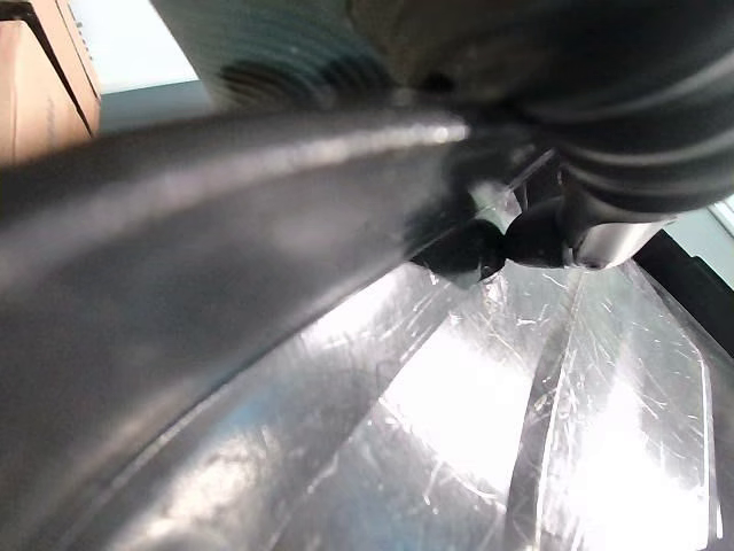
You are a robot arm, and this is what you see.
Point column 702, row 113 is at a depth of 0.053 m.
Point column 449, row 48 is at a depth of 0.065 m.
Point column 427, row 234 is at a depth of 0.079 m.
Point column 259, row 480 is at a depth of 0.125 m.
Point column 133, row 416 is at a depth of 0.064 m.
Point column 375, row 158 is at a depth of 0.065 m.
